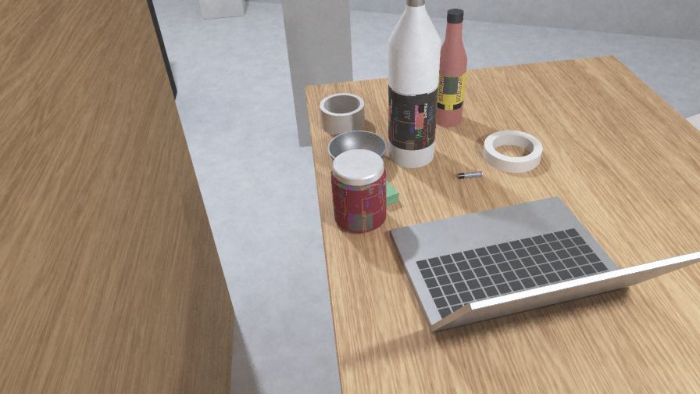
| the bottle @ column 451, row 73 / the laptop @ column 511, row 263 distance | 41.8 cm |
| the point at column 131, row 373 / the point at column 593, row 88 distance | 108.9 cm |
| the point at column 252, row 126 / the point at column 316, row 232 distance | 84.8 cm |
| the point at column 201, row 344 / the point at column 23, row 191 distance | 79.4 cm |
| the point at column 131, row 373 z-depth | 82.8 cm |
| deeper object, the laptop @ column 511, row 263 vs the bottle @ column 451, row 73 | the bottle |
